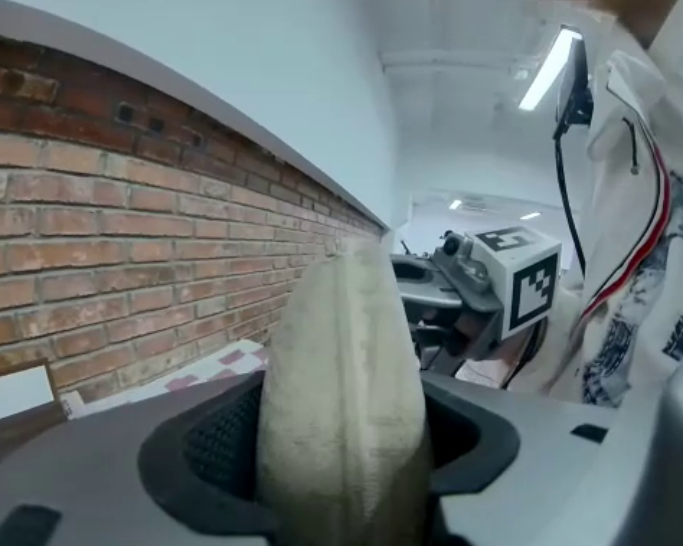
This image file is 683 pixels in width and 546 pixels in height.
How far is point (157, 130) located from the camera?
33.8 centimetres

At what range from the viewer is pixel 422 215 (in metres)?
3.617

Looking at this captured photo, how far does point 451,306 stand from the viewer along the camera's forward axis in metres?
0.161

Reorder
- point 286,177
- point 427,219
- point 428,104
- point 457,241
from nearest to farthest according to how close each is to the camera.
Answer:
point 457,241, point 286,177, point 428,104, point 427,219

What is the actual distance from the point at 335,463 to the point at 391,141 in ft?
8.244

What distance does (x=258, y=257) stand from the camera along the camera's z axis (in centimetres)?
77.1

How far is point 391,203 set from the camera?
248.1cm

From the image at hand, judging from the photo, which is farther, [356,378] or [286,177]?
[286,177]

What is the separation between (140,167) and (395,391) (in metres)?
0.580

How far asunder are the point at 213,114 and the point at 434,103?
249.5 centimetres

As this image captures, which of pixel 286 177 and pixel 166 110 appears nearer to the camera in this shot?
pixel 166 110

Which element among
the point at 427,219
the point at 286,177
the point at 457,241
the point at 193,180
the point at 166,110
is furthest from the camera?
the point at 427,219

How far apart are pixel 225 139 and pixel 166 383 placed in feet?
2.260

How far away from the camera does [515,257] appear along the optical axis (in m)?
0.140

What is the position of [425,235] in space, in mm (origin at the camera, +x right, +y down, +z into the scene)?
(1475, -648, 3665)

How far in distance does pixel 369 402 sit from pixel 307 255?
1.079 metres

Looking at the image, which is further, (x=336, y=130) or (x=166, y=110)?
(x=336, y=130)

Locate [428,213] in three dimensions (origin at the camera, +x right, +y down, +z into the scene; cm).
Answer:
(151.7, -101.6, 358.6)

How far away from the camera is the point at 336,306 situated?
9.8 cm

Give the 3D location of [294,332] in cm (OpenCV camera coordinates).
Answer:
(-2.1, 2.7, 9.5)

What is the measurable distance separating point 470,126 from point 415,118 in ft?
2.341

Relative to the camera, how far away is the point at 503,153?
2.207 metres

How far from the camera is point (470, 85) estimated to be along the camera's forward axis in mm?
1512
